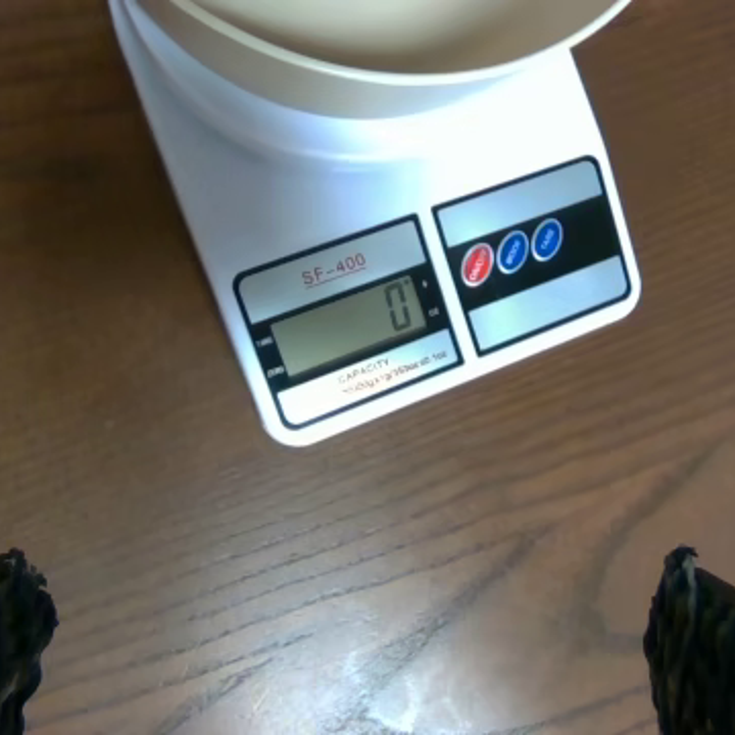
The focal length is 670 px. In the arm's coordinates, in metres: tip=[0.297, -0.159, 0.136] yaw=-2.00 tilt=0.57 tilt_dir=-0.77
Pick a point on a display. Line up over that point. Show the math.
Display: at (364, 319)
Going straight down, the gripper lands at: (267, 494)
Gap right in the picture ≈ 0.030 m
Gap up in the picture ≈ 0.060 m
Picture right, in the arm's axes = (cos(yaw), sin(yaw)) = (cos(-2.00), sin(-2.00)) = (-0.416, -0.909)
Picture up, in the arm's axes = (-sin(yaw), cos(yaw)) = (0.909, -0.416)
Move = gap right × picture right + gap up × picture up = 0.030 × (-0.416, -0.909) + 0.060 × (0.909, -0.416) = (0.042, -0.052) m
New position = tip + move = (0.297, -0.159) + (0.042, -0.052) = (0.339, -0.211) m
Distance to move = √(0.042² + (-0.052)²) = 0.067 m
Lined up before moving (within 0.02 m)? 0.067 ≥ 0.02, so no
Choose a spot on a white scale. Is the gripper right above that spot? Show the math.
White scale: at (415, 237)
Going straight down, the gripper lands at: (267, 494)
Gap right in the picture ≈ 0.046 m
Gap up in the picture ≈ 0.088 m
Picture right, in the arm's axes = (cos(yaw), sin(yaw)) = (cos(-2.00), sin(-2.00)) = (-0.416, -0.909)
Picture up, in the arm's axes = (-sin(yaw), cos(yaw)) = (0.909, -0.416)
Move = gap right × picture right + gap up × picture up = 0.046 × (-0.416, -0.909) + 0.088 × (0.909, -0.416) = (0.061, -0.078) m
New position = tip + move = (0.297, -0.159) + (0.061, -0.078) = (0.358, -0.237) m
Distance to move = √(0.061² + (-0.078)²) = 0.099 m
Lined up (within 0.02 m)? 0.099 ≥ 0.02, so no
